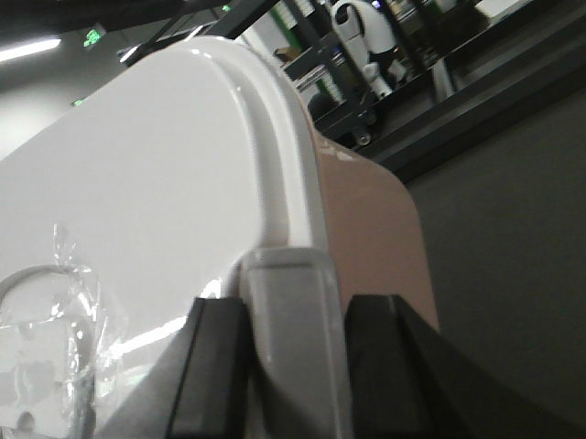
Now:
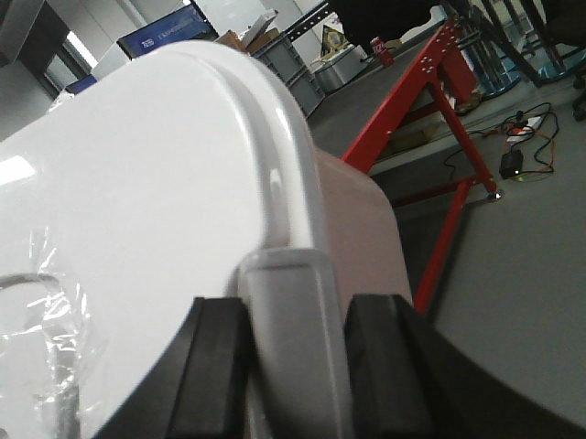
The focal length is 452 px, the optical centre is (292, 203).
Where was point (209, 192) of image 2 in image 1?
[229, 186]
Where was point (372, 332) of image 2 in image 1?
on the gripper
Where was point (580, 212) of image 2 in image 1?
out of view
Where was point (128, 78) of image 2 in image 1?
[148, 73]
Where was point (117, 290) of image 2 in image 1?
[139, 283]
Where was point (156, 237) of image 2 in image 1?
[177, 231]
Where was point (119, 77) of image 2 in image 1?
[139, 72]
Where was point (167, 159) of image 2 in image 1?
[187, 154]
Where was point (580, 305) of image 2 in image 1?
out of view
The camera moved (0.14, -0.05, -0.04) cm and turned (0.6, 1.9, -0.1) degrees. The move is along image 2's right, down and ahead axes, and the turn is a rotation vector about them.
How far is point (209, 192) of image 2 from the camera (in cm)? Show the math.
Match in image 1: (229, 186)
Lens distortion: small
Without the rotation = (229, 186) rotated by (-0.6, -1.9, 0.1) degrees = (214, 191)
Parallax in x = 214 - 209 = 5 px, too small to triangulate
Depth by eye ≈ 12.7 cm
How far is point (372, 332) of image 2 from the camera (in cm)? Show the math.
Match in image 1: it moves with the camera, so can't triangulate
Depth by eye ≈ 9.2 cm
